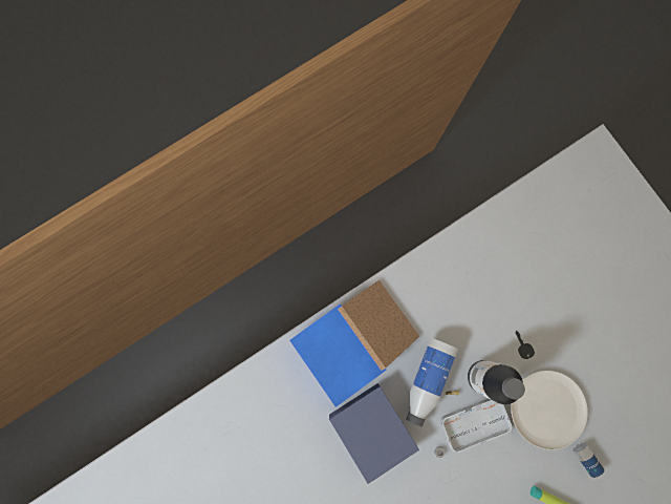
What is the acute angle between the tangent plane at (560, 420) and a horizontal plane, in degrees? 0
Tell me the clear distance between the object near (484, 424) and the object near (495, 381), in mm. 6
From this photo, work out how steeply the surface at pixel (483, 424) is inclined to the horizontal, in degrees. 0
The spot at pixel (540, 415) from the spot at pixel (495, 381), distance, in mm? 180
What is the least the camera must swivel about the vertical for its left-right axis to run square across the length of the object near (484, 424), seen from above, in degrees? 68
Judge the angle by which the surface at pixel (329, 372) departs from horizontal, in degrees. 0
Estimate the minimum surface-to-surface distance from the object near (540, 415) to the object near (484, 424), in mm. 6
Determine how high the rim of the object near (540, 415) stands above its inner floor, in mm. 9
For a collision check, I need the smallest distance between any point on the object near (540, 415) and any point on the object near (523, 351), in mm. 26
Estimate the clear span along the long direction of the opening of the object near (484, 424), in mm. 108
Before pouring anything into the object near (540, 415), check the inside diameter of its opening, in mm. 131
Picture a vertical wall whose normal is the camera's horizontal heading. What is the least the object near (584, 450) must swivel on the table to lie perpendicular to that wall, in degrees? 35
